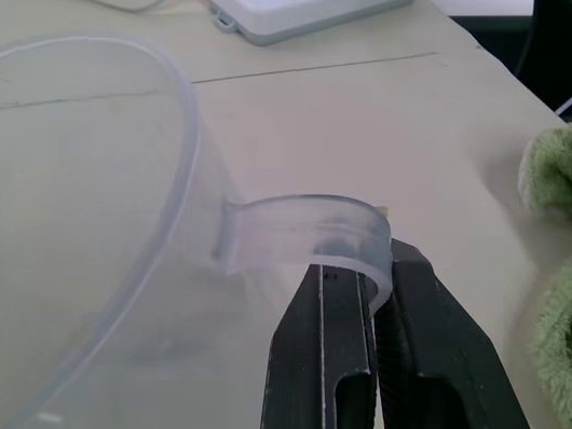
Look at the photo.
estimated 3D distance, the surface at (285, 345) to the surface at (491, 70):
33.4 cm
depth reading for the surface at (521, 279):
19.4 cm
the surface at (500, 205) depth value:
22.8 cm
